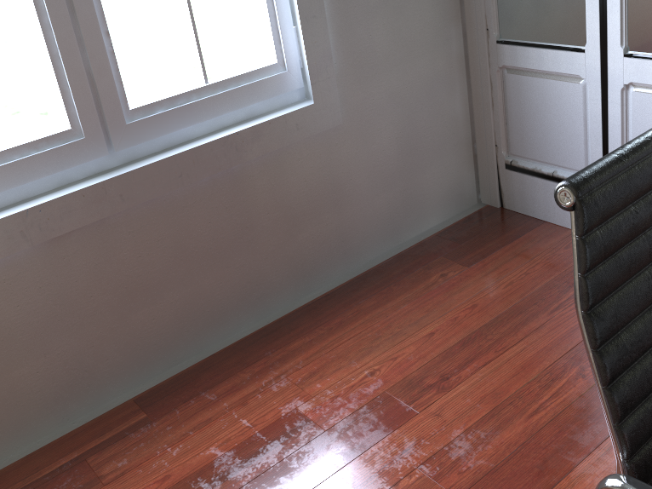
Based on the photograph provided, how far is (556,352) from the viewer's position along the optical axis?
2289 millimetres

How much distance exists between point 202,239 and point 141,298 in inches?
10.4

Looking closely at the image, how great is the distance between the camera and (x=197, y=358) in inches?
102

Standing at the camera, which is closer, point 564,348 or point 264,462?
point 264,462

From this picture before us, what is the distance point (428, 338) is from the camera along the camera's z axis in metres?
2.46

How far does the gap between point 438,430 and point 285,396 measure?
1.60ft

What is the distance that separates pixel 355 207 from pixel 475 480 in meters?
1.23

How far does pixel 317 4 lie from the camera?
2.49m

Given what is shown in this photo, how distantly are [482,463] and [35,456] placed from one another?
4.18 feet

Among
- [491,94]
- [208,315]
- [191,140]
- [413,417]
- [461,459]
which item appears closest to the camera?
[461,459]

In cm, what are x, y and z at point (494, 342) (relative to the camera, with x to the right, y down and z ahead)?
(53, 31, 238)

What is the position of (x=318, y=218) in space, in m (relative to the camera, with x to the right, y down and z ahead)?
(-0.03, -0.10, 2.77)

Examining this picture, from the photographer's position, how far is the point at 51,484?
2.16 metres

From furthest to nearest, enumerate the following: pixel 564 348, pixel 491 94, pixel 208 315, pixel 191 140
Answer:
1. pixel 491 94
2. pixel 208 315
3. pixel 191 140
4. pixel 564 348

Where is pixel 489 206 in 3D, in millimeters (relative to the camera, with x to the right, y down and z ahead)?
(701, -163, 3222)

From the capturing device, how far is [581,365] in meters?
2.21

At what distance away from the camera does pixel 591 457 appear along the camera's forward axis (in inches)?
75.1

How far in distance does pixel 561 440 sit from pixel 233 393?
98 cm

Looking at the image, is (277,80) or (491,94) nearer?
(277,80)

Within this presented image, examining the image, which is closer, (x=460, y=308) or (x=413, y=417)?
(x=413, y=417)

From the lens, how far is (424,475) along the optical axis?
1.95 metres

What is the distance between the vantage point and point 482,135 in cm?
309

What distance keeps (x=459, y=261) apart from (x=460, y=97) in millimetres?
698
